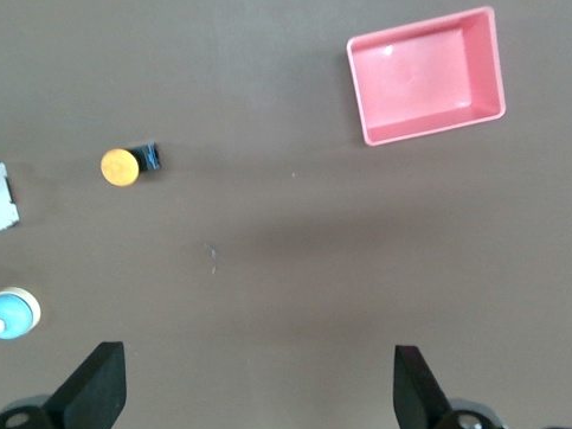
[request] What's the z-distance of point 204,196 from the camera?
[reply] Roughly 56.0 cm.
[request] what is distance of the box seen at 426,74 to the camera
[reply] I'd estimate 50.7 cm.
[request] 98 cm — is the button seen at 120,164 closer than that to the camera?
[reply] Yes
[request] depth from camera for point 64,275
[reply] Somewhere near 59.7 cm.
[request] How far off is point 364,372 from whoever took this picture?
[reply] That's 61.8 cm.
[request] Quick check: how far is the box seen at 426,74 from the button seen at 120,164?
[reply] About 34.9 cm apart.
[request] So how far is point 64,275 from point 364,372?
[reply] About 41.1 cm.
